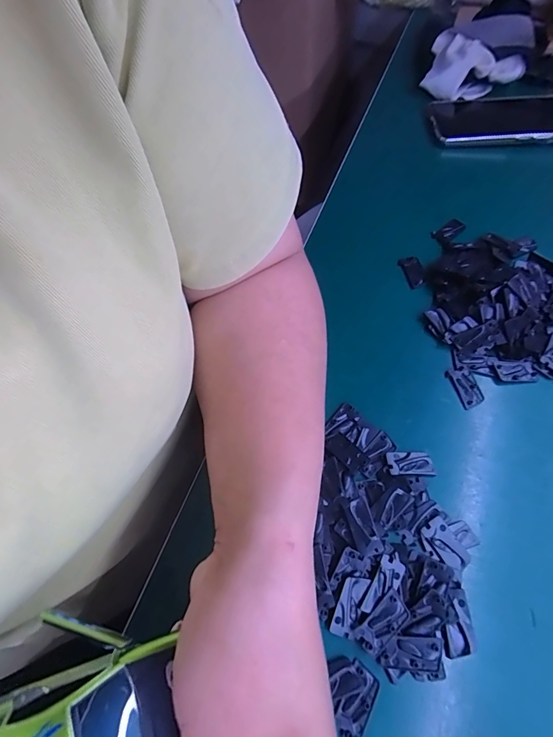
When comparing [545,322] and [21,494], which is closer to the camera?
[21,494]

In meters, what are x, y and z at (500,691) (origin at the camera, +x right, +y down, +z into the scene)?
(0.125, 0.180, 0.220)

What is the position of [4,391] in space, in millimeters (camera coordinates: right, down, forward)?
(-105, 9, 152)

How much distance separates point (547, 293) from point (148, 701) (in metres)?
0.385

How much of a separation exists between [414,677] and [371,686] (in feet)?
0.083

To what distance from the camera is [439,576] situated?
237 millimetres

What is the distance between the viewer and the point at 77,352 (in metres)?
0.159

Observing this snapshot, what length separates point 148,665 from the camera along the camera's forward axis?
16.2 cm

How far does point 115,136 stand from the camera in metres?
0.137

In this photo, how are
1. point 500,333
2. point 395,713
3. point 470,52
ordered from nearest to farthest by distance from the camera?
1. point 395,713
2. point 500,333
3. point 470,52

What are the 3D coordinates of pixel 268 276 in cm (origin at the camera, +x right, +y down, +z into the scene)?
(-0.5, -5.8, 25.0)

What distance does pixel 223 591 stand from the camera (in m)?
0.158

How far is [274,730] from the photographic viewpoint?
0.136 metres

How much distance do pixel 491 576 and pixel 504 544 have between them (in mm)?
23

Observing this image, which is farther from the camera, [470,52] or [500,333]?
[470,52]

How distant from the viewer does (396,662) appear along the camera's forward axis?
222 mm

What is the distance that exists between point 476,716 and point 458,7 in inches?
34.06

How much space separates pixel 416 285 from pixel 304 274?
13.8 cm

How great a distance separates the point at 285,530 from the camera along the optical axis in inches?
6.64

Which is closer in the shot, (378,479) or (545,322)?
(378,479)

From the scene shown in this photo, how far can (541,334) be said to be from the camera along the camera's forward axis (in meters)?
0.318

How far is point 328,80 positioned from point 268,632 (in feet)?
3.233

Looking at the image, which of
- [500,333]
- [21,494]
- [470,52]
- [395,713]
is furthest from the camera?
[470,52]
